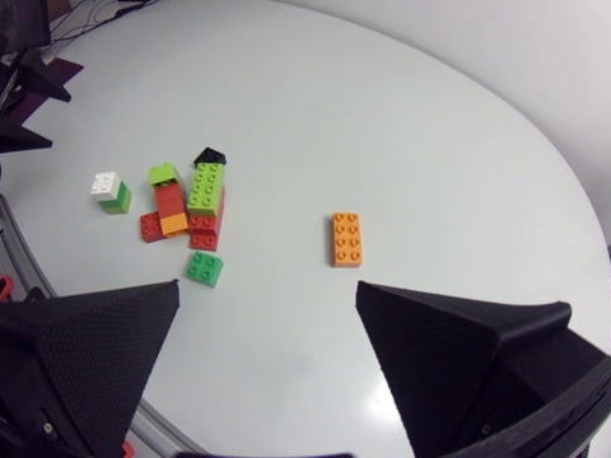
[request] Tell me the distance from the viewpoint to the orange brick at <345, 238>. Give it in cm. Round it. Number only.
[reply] 33
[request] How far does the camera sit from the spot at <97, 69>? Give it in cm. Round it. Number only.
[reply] 49
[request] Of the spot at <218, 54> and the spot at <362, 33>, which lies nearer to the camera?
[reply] spot at <218, 54>
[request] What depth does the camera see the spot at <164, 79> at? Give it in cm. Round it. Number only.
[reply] 47
